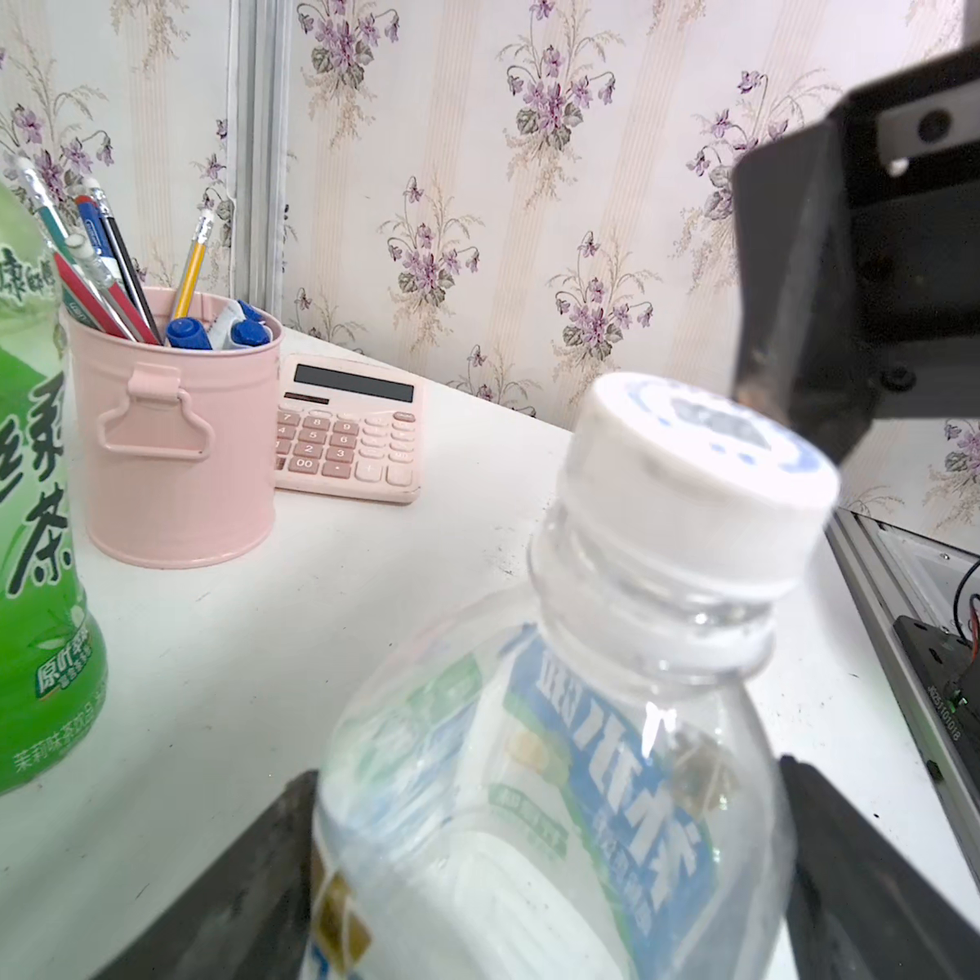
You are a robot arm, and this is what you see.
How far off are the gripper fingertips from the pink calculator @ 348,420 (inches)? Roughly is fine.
16
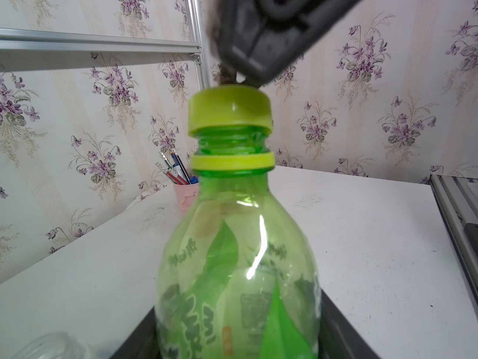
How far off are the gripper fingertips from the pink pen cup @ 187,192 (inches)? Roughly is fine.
13
